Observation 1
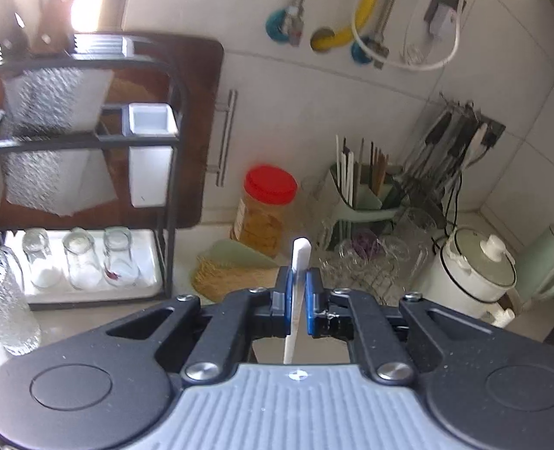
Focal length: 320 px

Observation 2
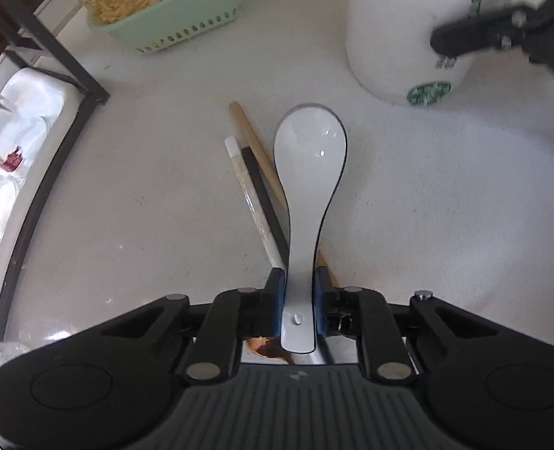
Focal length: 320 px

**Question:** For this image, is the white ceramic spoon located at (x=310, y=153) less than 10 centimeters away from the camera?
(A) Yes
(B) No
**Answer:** (B)

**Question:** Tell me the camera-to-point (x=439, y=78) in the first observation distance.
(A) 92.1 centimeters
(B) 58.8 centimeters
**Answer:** (B)

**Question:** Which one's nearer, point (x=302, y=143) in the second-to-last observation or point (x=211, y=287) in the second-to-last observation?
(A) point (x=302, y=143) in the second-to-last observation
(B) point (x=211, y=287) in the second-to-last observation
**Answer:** (B)

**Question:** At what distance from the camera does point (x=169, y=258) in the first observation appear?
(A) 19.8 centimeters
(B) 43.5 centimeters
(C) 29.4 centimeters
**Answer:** (B)

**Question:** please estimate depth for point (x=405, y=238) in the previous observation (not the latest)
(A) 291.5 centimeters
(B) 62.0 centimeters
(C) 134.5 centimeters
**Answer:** (B)

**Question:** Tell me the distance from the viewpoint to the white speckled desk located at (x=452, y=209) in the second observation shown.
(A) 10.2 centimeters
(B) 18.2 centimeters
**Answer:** (B)

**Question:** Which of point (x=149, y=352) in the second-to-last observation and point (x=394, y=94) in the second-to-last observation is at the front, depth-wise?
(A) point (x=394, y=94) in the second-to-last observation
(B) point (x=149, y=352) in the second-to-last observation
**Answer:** (B)

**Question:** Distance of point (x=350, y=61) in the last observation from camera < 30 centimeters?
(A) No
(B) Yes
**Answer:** (B)

